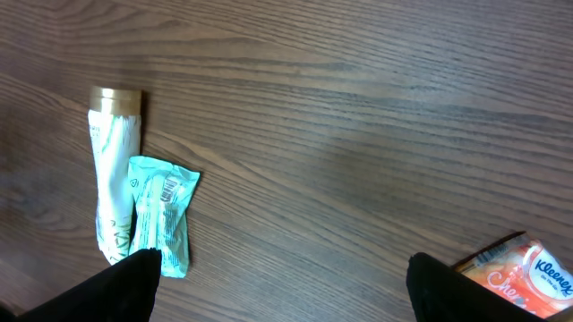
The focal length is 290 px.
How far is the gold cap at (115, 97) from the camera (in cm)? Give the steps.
True size ≈ 2.4 cm
Edge pixels: (114, 113), (116, 89)
Size in pixels = √((116 - 114)² + (113 - 89)²) = 24 px
Distance from the camera = focal length · true size / size in pixels = 290 · 2.4 / 24 = 29.0 cm
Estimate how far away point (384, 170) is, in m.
0.261
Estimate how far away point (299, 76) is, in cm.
27.2
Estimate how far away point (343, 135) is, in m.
0.267
